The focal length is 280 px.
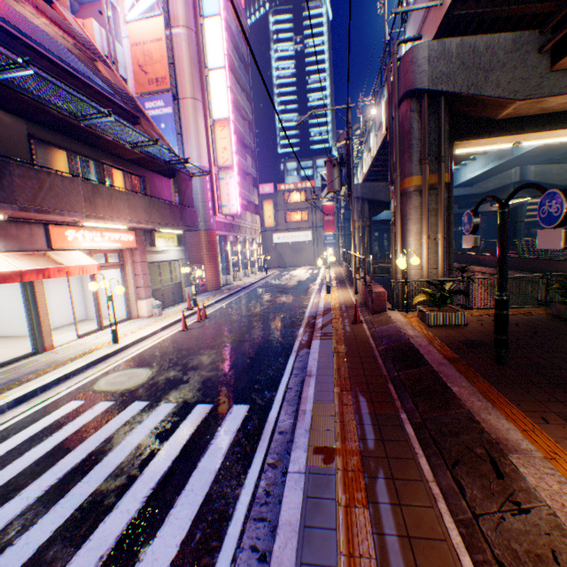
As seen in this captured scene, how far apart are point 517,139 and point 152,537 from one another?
15.6 m

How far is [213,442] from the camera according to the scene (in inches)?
180

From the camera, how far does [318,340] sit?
850 centimetres

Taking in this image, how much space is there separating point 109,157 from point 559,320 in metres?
17.1

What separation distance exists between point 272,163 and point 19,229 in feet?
227

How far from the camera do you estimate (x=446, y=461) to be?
3.51 meters

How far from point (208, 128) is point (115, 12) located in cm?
979

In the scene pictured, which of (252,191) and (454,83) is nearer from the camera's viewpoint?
(454,83)

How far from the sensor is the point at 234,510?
3.34 metres

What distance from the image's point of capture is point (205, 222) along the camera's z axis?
20.7 metres

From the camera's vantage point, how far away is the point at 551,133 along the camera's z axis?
34.7 ft

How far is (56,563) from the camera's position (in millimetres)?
2889

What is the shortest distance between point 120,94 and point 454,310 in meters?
18.2

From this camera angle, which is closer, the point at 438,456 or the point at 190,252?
the point at 438,456

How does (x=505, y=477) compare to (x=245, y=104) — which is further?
(x=245, y=104)

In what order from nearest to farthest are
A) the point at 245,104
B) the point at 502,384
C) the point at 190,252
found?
the point at 502,384, the point at 190,252, the point at 245,104

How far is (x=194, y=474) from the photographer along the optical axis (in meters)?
3.94

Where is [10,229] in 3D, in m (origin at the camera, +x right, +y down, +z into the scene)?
(-7.63, -1.52, 7.91)

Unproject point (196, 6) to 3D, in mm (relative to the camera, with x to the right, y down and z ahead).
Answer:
(-6022, -19104, 19562)

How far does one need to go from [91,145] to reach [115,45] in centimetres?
1300

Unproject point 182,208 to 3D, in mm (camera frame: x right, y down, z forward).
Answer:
(-5406, -3990, 15109)

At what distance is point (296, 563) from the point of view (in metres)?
2.55

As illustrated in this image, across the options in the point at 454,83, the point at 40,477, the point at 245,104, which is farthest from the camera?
the point at 245,104
